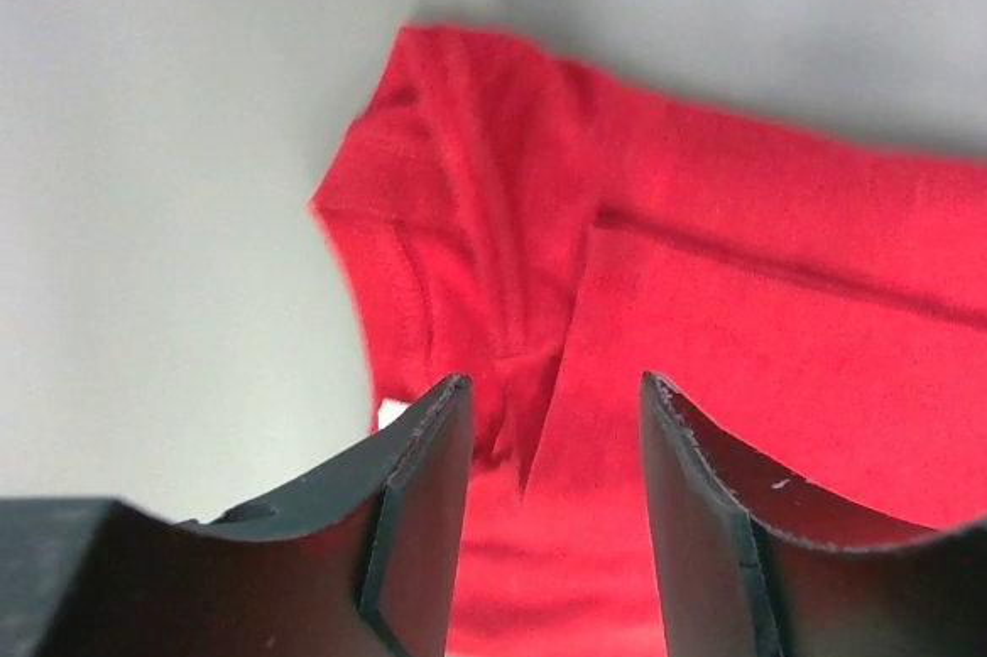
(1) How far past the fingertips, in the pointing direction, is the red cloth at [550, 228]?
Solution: 60 millimeters
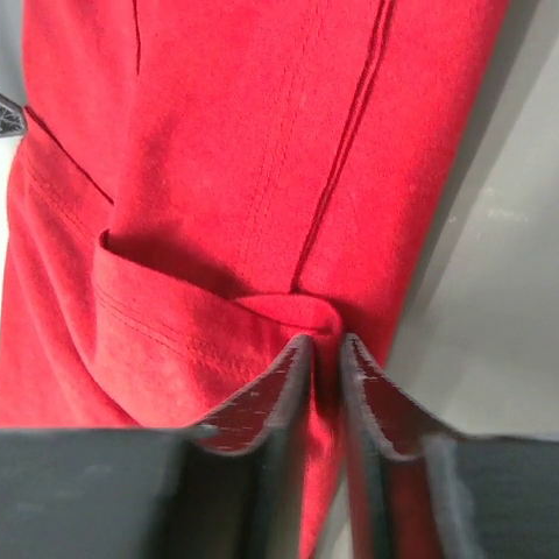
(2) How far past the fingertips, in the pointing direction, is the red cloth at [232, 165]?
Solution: 50 millimeters
